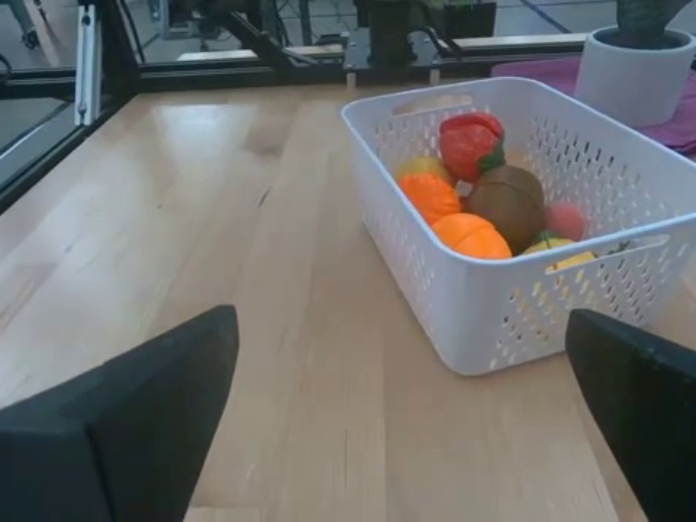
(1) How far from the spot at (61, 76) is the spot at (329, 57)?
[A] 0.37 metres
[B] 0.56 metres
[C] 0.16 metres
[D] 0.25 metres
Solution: A
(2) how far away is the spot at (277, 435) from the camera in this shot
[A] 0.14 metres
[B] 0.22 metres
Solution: B
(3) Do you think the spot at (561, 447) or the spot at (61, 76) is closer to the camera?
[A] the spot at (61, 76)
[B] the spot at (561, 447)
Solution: B
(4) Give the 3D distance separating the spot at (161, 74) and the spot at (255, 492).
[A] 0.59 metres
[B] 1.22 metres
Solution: A
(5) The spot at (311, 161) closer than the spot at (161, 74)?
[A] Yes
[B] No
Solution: A
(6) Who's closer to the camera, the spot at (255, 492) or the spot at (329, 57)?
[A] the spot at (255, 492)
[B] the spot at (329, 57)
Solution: A
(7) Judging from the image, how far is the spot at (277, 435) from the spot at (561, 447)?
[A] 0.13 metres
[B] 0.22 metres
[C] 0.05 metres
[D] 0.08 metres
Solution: A
